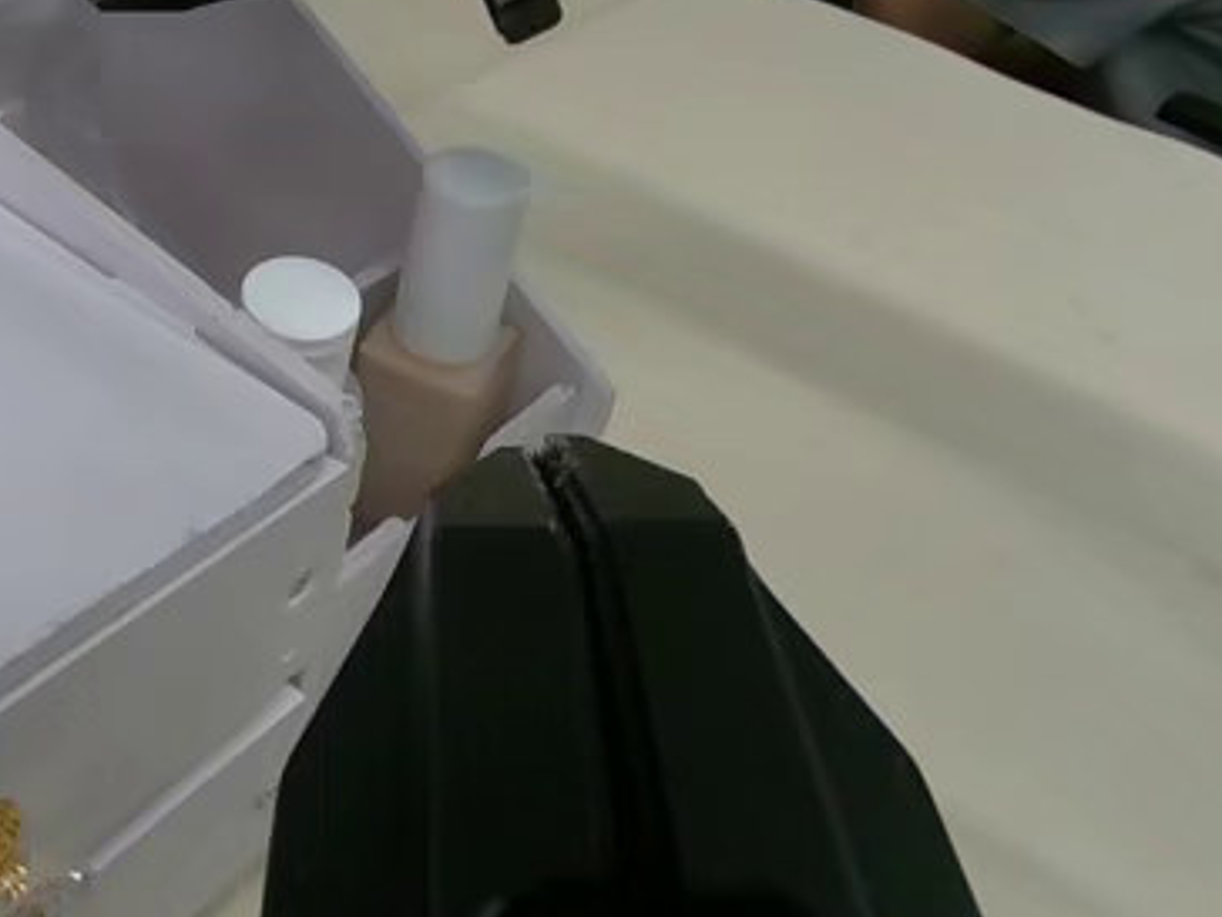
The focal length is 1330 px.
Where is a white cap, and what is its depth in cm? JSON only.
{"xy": [458, 277], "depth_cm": 29.9}
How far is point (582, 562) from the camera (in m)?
0.076
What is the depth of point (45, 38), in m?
0.355
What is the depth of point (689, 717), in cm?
6.5
